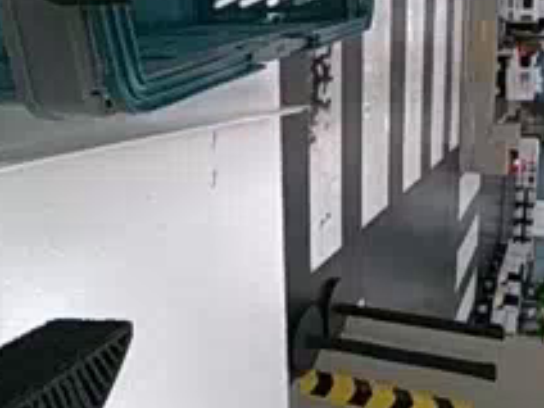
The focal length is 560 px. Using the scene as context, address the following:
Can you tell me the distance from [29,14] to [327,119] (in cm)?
255.2

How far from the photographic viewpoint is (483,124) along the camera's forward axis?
6655 mm

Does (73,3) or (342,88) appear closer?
(73,3)

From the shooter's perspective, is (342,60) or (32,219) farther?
(342,60)

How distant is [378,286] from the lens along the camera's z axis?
12.355 feet

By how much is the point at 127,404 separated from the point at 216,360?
13.1 cm

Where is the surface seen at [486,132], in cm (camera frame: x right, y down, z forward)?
(269.5, -90.0, 668.0)

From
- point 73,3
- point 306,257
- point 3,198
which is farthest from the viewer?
point 306,257

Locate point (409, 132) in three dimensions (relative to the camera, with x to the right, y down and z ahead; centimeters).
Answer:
(105.1, -54.8, 412.9)

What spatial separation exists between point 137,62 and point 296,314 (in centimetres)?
247.6

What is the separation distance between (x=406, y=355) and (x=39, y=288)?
2239 millimetres

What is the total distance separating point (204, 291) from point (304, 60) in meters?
1.983

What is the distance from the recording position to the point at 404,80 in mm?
3853

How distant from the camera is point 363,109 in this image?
316.8 cm

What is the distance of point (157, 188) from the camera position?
0.480 metres

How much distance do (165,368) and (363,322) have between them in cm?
288.4

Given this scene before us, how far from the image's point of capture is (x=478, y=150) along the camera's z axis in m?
6.348

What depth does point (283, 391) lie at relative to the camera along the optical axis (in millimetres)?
744

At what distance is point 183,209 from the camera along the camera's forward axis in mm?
517

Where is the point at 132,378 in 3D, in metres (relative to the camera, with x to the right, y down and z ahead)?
(-0.111, 0.141, 0.480)

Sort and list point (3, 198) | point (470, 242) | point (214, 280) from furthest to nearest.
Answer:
point (470, 242) → point (214, 280) → point (3, 198)

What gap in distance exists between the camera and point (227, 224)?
581mm

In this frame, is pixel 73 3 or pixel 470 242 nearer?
pixel 73 3
